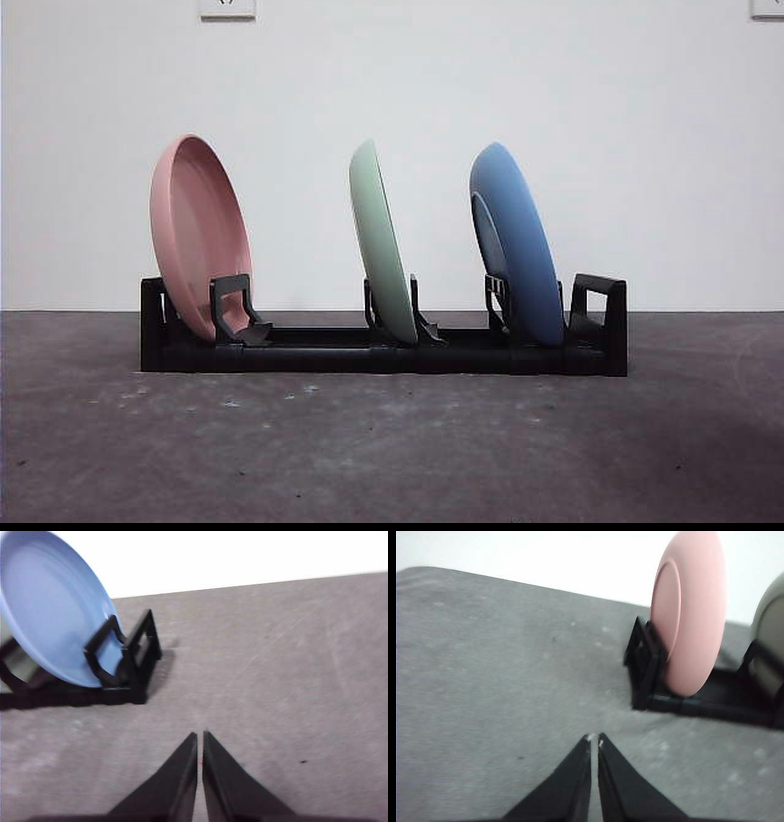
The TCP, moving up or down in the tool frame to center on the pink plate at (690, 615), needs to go 0.03 m up.
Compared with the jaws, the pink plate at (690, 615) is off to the right.
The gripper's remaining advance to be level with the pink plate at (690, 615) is 0.16 m.
